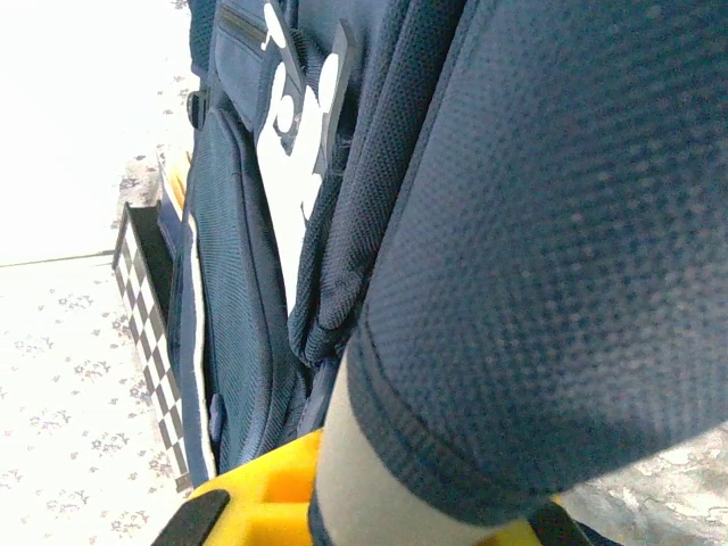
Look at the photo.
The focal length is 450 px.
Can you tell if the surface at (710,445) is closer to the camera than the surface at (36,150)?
Yep
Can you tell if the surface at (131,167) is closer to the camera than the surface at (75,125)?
Nope
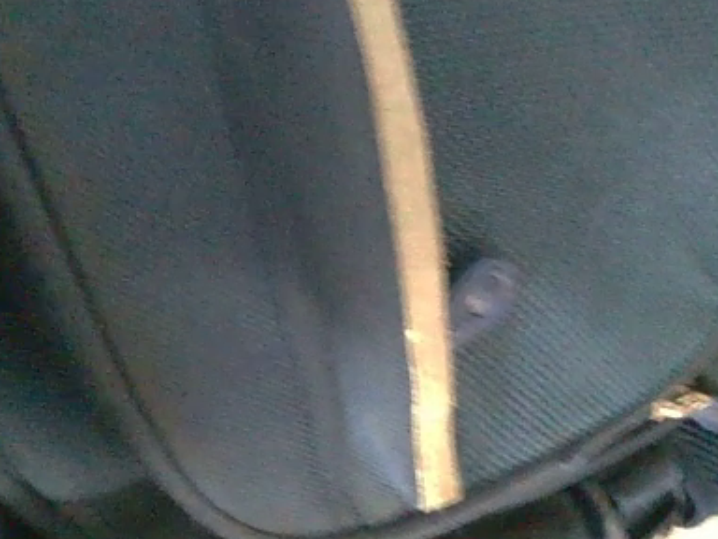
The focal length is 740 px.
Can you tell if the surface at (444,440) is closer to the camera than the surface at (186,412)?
Nope
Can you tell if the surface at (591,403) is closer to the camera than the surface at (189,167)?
Nope
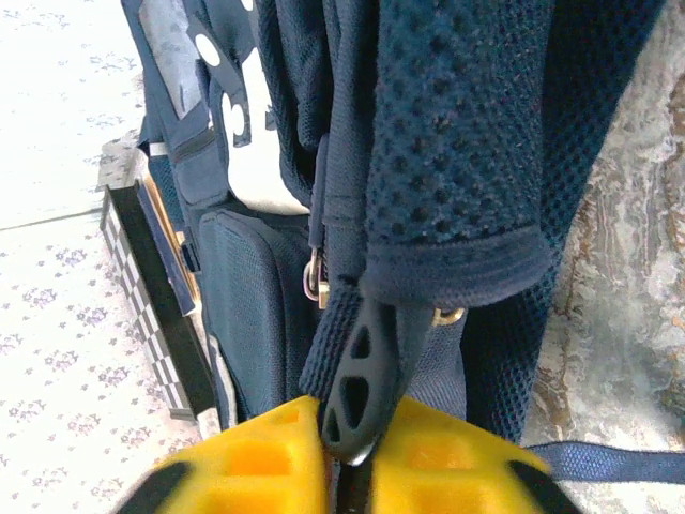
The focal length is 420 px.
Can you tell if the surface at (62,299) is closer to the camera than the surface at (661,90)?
Nope
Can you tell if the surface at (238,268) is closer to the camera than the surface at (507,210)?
Nope
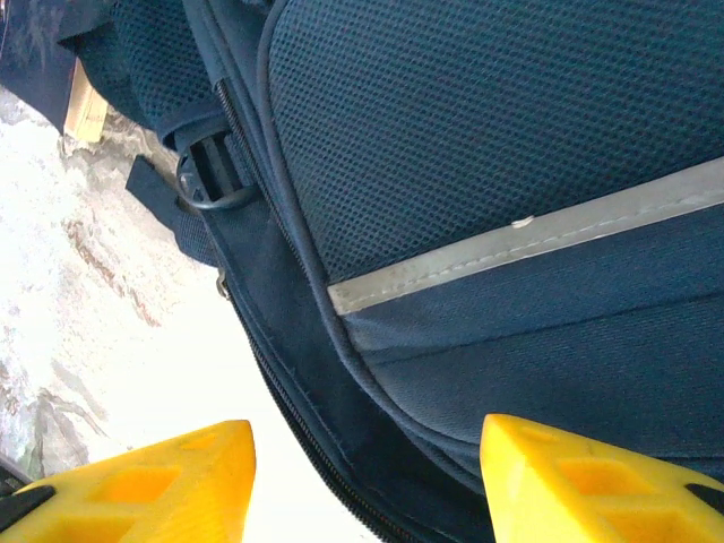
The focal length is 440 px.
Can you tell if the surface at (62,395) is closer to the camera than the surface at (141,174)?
Nope
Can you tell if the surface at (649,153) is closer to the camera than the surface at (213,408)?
Yep
